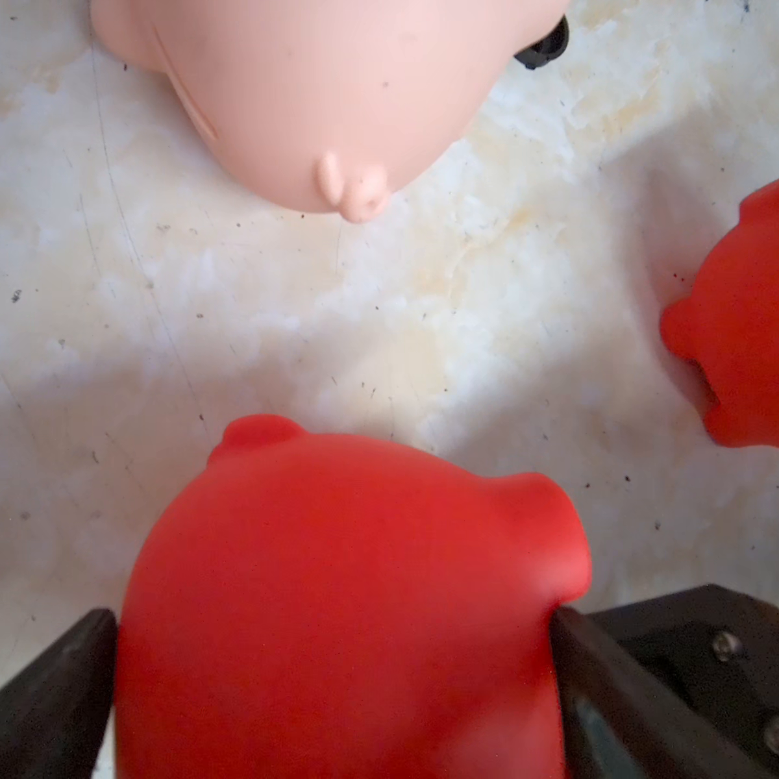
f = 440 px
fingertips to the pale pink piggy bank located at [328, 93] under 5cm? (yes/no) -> no
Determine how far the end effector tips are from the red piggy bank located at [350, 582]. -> 25mm
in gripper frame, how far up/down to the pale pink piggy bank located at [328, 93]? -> 99mm up
